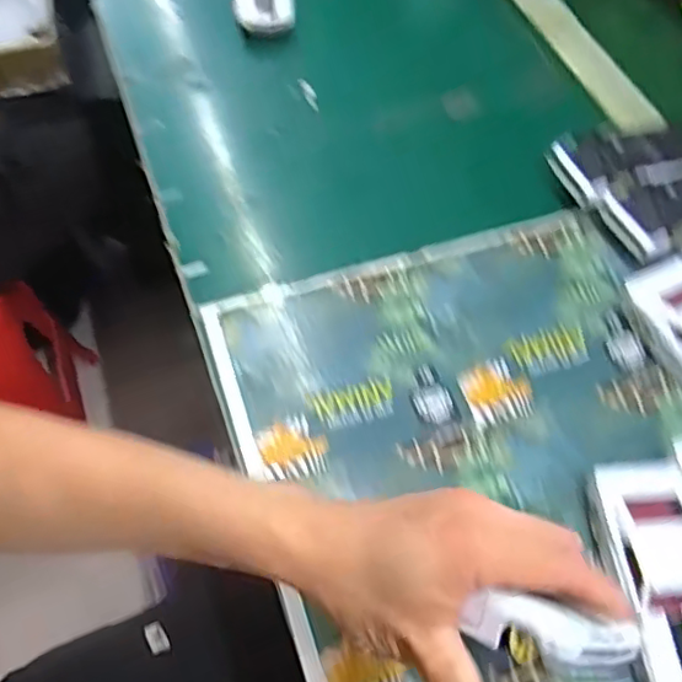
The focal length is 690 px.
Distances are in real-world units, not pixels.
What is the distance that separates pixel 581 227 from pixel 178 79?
389 mm

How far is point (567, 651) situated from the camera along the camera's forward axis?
269mm

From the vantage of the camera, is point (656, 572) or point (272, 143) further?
point (272, 143)

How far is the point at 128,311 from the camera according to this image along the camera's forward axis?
1361 mm

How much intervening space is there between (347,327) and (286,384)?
6.3 cm

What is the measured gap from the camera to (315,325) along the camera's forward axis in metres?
0.502

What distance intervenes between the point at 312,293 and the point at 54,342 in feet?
2.968

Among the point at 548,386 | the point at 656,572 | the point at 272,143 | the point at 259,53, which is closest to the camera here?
the point at 656,572

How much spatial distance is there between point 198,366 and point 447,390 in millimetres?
982

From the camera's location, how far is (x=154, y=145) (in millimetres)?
603

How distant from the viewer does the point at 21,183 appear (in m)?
0.779

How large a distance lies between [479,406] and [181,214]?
0.285 meters

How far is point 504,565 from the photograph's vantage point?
0.298 metres

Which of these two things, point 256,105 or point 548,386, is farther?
point 256,105

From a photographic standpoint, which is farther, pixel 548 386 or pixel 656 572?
pixel 548 386

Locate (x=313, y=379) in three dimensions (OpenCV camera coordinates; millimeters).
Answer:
(-21, 28, 478)

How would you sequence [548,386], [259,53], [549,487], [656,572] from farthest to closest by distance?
[259,53], [548,386], [549,487], [656,572]

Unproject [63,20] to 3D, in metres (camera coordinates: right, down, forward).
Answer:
(-0.445, -0.507, 1.093)

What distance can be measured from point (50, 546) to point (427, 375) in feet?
0.872

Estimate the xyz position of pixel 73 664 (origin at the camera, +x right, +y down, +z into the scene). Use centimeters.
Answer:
(-23.1, 27.8, 55.7)

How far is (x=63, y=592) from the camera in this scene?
1158 mm

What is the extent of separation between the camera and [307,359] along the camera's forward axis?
48.6cm

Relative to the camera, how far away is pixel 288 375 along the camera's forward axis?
0.479m
